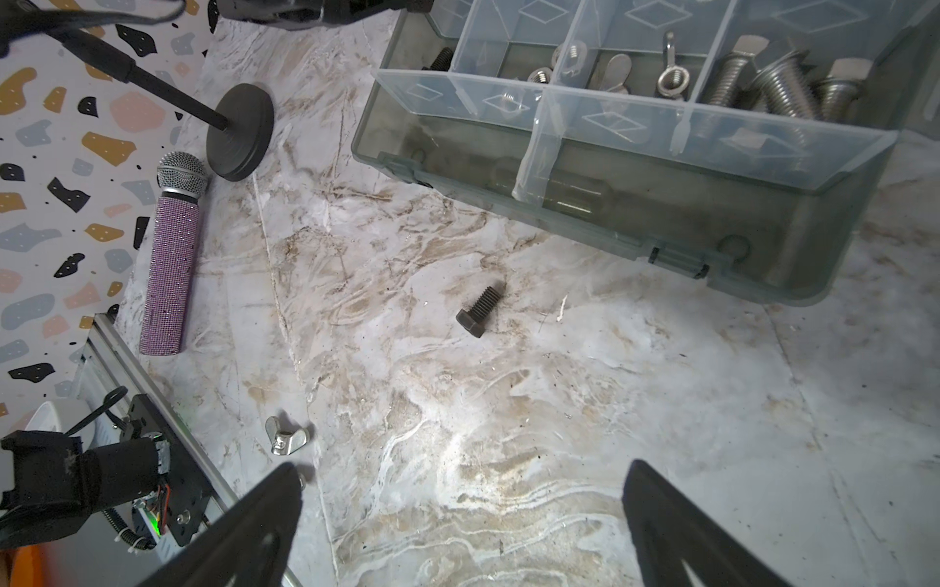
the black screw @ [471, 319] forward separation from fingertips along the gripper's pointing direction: 13.8 centimetres
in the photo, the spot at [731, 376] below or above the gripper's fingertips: above
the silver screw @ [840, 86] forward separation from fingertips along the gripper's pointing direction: 12.6 centimetres
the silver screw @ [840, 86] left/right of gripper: right
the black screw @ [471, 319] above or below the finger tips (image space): above
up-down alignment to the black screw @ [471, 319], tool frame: down 3.3 centimetres
